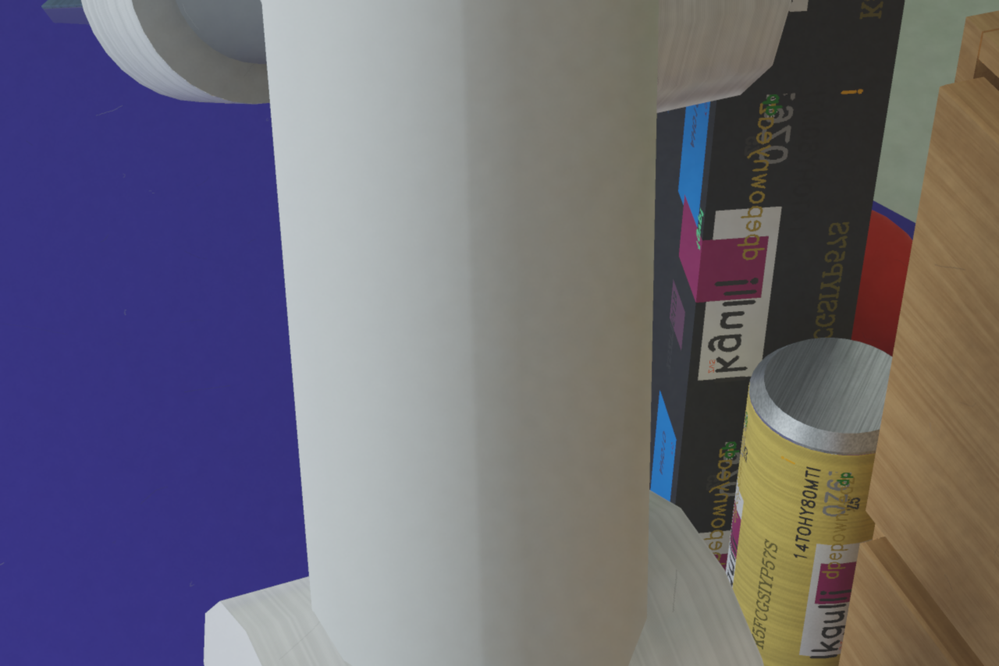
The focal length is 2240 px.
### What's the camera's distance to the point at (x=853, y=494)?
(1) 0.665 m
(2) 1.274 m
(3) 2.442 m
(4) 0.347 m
1

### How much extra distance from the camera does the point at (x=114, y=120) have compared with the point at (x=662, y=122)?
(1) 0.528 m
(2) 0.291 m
2

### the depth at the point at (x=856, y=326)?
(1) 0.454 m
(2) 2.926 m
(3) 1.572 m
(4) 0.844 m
4

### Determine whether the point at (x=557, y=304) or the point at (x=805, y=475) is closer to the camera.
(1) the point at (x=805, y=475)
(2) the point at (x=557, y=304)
2

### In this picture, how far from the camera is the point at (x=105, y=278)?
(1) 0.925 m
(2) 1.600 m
1

